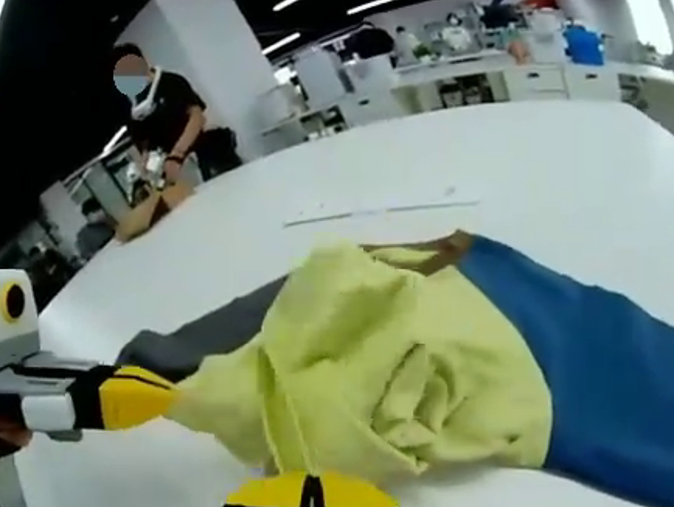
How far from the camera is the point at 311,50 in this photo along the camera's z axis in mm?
2108

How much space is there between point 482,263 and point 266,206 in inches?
19.03

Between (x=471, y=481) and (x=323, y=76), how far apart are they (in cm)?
251.0

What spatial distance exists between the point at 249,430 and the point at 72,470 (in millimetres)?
299

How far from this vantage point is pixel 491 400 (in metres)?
0.16

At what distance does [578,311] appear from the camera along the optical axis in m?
0.19

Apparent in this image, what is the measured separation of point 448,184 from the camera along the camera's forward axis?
43.2cm

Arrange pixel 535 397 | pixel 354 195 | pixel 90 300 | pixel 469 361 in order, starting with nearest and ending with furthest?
pixel 535 397
pixel 469 361
pixel 354 195
pixel 90 300

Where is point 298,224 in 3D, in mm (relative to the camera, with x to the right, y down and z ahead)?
(-57, -44, 502)

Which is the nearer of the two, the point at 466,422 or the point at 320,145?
the point at 466,422

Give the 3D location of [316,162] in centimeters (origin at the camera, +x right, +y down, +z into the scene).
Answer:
(-4.8, -23.0, 80.6)

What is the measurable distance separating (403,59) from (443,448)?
17.879 ft

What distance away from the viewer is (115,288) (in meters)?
0.69

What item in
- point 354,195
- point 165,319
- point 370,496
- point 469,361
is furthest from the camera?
point 354,195

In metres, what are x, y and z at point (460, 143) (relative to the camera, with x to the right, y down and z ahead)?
(0.231, -0.213, 0.567)

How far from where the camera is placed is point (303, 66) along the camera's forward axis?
217.7 centimetres

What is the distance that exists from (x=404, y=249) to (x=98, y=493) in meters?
0.40

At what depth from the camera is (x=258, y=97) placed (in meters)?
2.79

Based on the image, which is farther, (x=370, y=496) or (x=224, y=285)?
(x=224, y=285)

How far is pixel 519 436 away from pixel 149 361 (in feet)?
1.20

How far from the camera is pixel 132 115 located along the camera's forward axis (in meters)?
1.25

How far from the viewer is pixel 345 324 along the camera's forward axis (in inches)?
6.57
